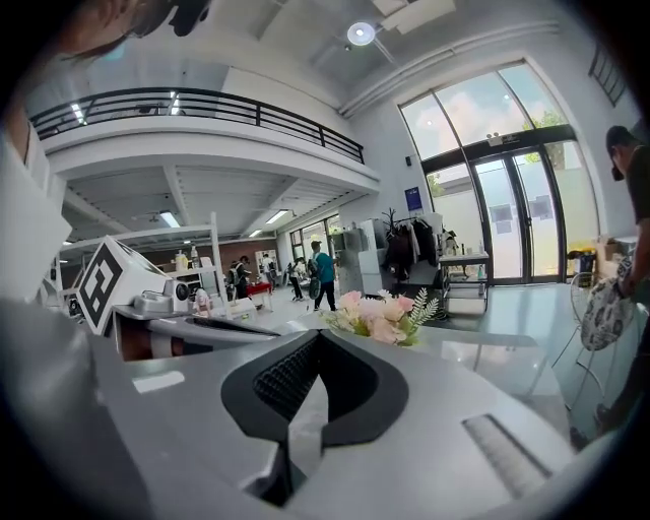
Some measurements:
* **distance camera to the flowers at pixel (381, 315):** 26 centimeters
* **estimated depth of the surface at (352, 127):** 350 centimeters
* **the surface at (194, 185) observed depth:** 206 centimeters
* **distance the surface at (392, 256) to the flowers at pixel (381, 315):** 258 centimeters
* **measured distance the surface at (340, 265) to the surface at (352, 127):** 384 centimeters
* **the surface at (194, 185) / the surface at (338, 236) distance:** 316 centimeters
